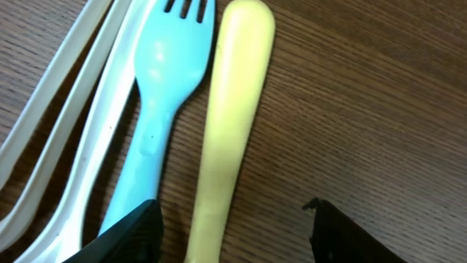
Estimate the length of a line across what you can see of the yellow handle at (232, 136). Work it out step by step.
Actual size ≈ 1.7 cm
Endpoints: (204, 131), (248, 139)
Apparent size = sqrt((248 - 204)^2 + (139 - 131)^2) = 45 px
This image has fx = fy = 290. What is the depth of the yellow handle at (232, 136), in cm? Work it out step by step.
Depth = focal length * actual size / apparent size = 290 * 1.7 / 45 = 11.0 cm
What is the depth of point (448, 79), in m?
0.138
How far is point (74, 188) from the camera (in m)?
0.096
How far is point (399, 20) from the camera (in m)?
0.136
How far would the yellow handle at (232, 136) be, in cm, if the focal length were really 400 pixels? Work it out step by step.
Depth = focal length * actual size / apparent size = 400 * 1.7 / 45 = 15.1 cm
